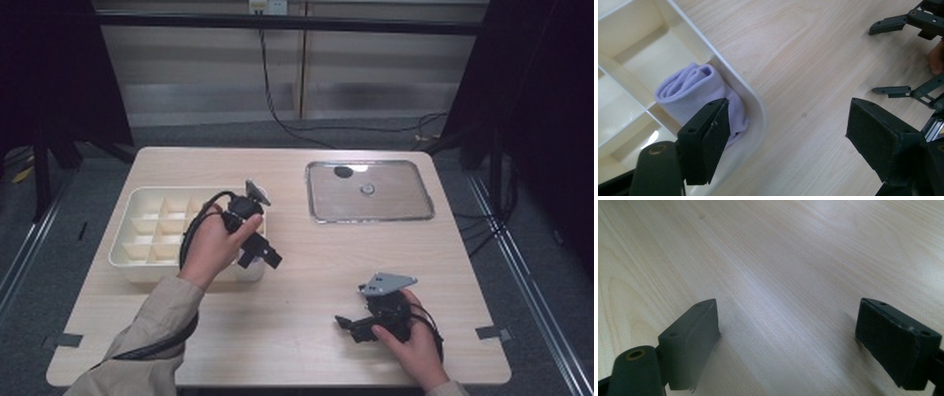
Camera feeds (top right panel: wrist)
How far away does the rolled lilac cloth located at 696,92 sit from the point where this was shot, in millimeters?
Close to 111 mm.
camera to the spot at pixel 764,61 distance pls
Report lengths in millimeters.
It's 200 mm away.
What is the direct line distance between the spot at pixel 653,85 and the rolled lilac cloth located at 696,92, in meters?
The distance is about 0.082 m.
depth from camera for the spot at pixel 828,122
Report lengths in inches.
It's about 8.7 in away.
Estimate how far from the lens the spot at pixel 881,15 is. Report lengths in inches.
About 10.1 in from the camera.
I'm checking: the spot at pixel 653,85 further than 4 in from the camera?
yep
